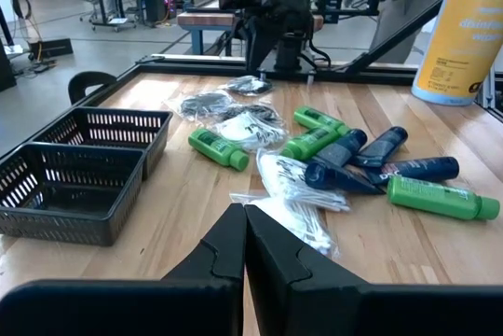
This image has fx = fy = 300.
depth to the green tube at (453, 202) (inches) = 12.7
the white packet at (281, 169) forward separation from the fingertips along the approach axis (inches) = 9.2
the white packet at (281, 169) left or right of hand = right
